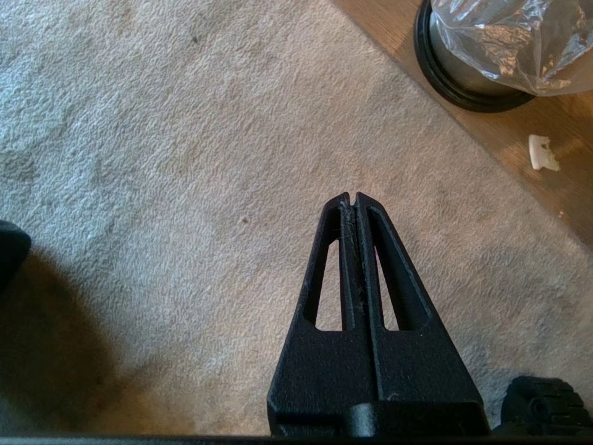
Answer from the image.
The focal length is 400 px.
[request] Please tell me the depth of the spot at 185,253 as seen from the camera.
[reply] 24.9 inches.
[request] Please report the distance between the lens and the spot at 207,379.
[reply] 25.0 inches.
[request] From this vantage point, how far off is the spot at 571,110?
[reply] 23.9 inches.
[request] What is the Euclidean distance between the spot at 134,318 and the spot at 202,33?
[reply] 17.7 inches.
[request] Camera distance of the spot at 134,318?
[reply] 25.1 inches.
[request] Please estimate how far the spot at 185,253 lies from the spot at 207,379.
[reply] 7.9 inches.
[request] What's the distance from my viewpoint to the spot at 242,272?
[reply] 24.8 inches.
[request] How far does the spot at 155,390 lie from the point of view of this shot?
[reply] 25.1 inches.
